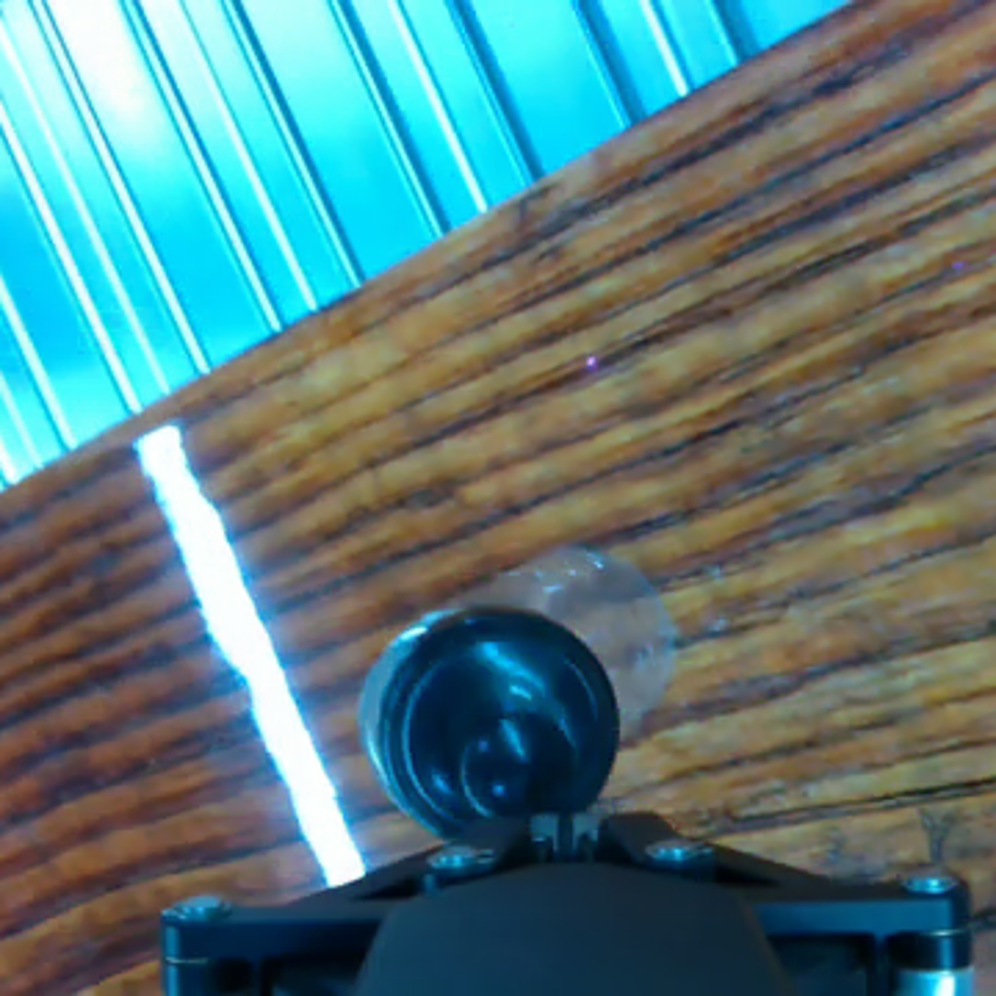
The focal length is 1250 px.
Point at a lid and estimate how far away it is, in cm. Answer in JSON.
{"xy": [491, 726], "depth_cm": 30.2}
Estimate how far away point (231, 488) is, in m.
0.491
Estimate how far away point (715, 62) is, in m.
0.383
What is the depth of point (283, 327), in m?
0.467
